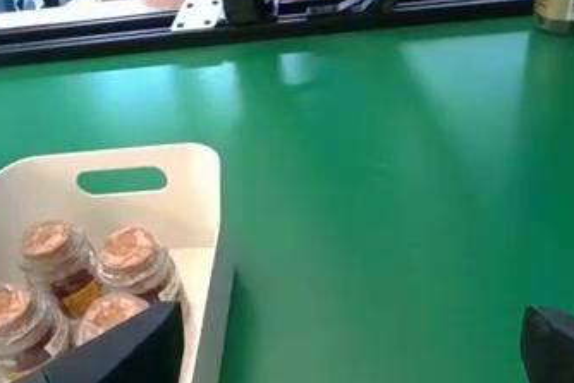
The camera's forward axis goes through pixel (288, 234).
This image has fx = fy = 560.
Query: Can you work out the 3D position of the lid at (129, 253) relative to the camera? Please use x right, y forward, z up and give the numbers in millimetres.
Result: (-83, 291, -10)
Query: What is the position of the jar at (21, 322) in millimetres, measured from the camera along the axes x right, y forward, z up?
Result: (-131, 271, -43)
